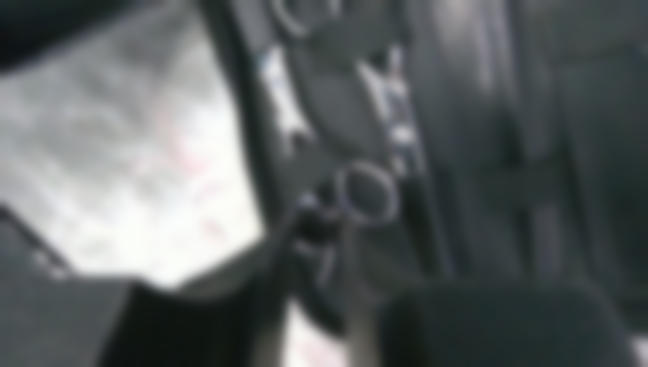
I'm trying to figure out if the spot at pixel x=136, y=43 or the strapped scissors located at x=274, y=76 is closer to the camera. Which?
The strapped scissors located at x=274, y=76 is closer.
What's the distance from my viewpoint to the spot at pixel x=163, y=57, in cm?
About 16.1cm from the camera.
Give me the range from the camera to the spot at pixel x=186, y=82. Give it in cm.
Approximately 16.1cm.
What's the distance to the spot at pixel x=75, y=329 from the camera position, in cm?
The spot at pixel x=75, y=329 sits about 3.0cm away.
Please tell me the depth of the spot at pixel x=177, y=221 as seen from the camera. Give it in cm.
18.5cm or so.
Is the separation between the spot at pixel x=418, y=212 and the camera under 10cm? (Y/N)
N
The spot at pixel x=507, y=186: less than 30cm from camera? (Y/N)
Y
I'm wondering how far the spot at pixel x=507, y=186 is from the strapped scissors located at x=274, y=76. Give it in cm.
Somewhere around 10.4cm.
